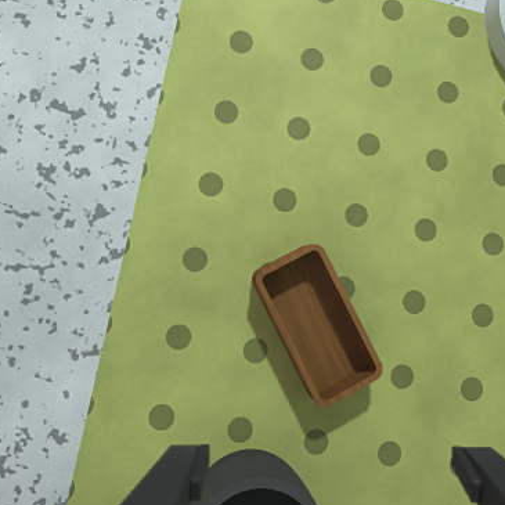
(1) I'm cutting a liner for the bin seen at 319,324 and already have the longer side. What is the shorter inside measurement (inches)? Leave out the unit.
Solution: 1.3
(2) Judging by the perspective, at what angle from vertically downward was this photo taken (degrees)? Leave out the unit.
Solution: 5
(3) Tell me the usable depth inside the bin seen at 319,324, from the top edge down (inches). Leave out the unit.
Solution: 0.8
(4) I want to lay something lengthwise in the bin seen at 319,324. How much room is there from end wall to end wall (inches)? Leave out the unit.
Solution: 2.7
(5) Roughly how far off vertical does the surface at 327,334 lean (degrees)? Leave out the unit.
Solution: 90
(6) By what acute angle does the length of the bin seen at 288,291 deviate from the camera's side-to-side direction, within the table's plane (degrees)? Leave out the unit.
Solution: 63
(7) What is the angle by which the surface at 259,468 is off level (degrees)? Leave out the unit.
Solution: 89
